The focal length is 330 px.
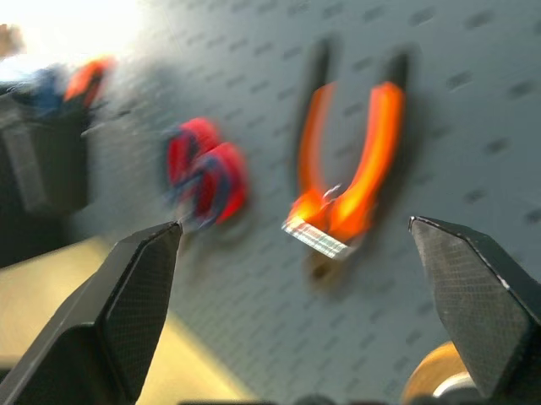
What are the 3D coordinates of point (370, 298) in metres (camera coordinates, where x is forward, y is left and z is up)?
(0.217, -0.068, -0.063)

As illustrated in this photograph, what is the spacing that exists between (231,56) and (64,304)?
23.4 centimetres

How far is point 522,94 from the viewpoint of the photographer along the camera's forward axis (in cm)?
14.4

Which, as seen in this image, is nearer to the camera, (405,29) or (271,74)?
(405,29)

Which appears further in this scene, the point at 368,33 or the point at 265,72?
the point at 265,72

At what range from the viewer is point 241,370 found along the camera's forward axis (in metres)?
0.359

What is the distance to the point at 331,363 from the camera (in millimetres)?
260

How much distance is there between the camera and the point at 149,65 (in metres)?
0.338

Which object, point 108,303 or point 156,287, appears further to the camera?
point 156,287

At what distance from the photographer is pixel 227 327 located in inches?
14.12

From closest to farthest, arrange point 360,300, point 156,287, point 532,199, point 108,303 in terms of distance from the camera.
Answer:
point 108,303 → point 156,287 → point 532,199 → point 360,300

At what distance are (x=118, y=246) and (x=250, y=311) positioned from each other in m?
0.257

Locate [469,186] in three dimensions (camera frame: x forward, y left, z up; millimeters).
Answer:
(167, -103, 8)

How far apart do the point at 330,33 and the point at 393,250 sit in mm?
134

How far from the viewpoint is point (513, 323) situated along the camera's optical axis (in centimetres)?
6.3

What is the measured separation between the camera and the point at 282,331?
29.2 cm

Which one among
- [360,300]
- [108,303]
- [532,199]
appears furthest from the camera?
[360,300]

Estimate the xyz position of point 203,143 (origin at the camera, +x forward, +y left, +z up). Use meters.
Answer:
(0.286, 0.054, 0.051)

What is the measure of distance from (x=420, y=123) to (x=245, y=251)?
18.0cm

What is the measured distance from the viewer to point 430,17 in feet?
0.520

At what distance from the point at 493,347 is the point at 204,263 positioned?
0.305 m

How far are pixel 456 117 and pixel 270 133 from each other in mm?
126

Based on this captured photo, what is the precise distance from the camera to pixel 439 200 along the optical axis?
0.177m
